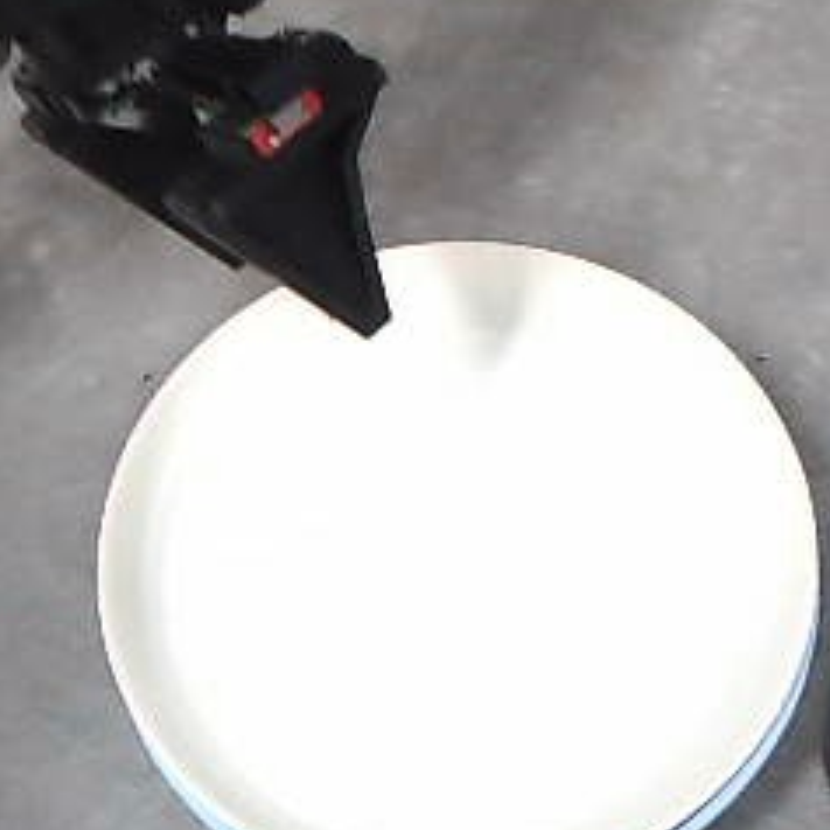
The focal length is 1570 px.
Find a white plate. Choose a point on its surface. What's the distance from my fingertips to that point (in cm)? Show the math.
Where the fingertips would meet: at (257, 716), depth: about 12.3 cm
White plate: at (464, 579), depth: about 47.5 cm
Ahead = object depth - fingertip depth = 47.5 - 12.3 = 35.2 cm
Right of the fingertips: about 6.5 cm
Down from the fingertips: about 4.3 cm
Straight-line distance = sqrt(ahead^2 + right^2 + down^2) = sqrt(35.2^2 + 6.5^2 + 4.3^2) = 36.1 cm
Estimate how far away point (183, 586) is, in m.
0.483
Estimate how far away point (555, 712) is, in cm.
44.6
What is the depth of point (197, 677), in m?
0.464
